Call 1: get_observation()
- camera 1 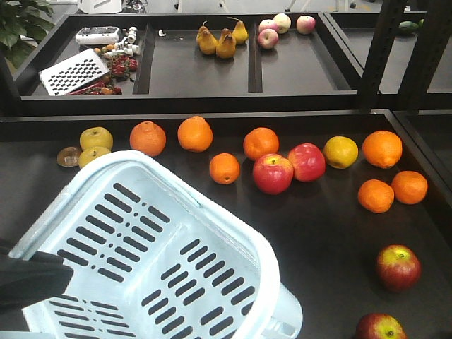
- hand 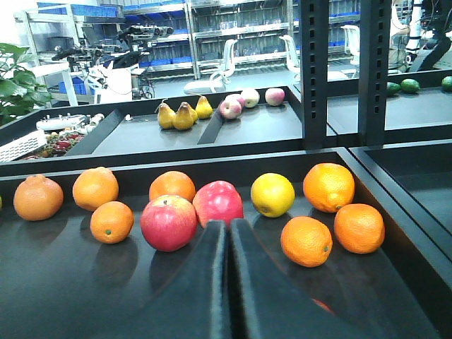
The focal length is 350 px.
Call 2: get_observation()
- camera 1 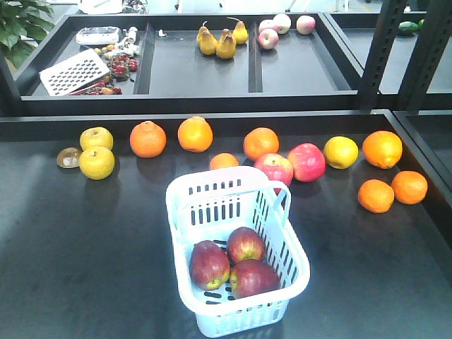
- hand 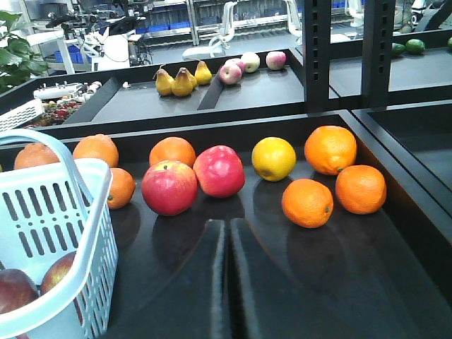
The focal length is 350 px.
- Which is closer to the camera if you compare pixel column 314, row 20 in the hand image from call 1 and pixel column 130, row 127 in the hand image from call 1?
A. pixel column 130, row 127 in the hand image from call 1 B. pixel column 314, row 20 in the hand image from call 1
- B
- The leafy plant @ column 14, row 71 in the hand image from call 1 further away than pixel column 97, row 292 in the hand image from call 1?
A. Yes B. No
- A
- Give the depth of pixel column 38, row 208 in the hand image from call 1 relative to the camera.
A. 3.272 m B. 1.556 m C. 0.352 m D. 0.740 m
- D
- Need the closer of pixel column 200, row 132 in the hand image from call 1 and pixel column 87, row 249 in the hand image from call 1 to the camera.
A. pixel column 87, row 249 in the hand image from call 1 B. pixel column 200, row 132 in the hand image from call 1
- A
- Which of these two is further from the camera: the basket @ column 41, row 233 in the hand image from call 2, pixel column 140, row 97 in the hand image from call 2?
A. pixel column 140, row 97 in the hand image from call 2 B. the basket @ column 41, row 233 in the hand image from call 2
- A
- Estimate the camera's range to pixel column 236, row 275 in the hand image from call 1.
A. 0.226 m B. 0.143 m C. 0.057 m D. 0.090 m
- D
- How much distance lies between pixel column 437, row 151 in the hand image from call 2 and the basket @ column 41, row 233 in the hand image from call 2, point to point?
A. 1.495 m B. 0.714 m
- B
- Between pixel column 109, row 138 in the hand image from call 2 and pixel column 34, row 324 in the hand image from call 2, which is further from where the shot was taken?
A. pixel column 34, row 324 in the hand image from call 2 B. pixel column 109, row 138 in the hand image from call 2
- B
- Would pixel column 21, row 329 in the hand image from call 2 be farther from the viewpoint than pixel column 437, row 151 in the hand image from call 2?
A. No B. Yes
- A
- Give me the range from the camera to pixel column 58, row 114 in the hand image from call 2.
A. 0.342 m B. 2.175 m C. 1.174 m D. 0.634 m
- C
